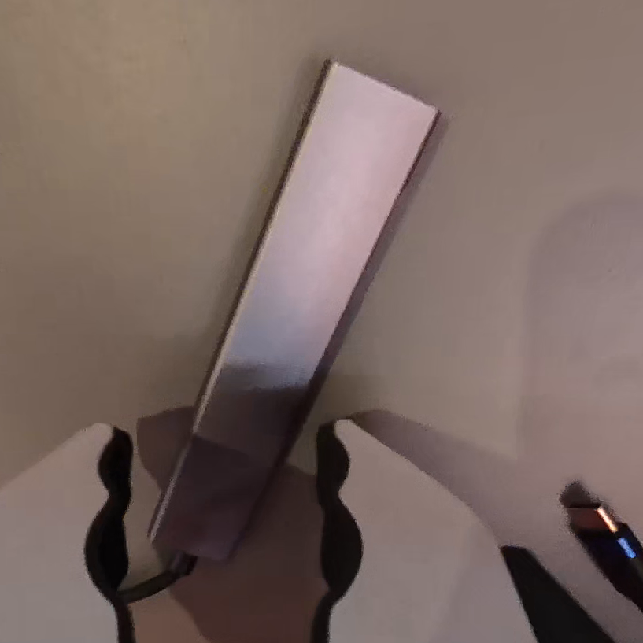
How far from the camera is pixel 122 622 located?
7.0cm

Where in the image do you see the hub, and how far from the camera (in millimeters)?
(294, 296), 130 millimeters

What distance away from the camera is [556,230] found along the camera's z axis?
0.438 ft

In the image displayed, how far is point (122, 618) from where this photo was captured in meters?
0.070

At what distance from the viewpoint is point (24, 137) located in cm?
13.6

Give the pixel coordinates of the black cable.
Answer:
[622,549]

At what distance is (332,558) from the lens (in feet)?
0.330

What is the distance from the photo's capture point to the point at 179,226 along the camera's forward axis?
0.137 m
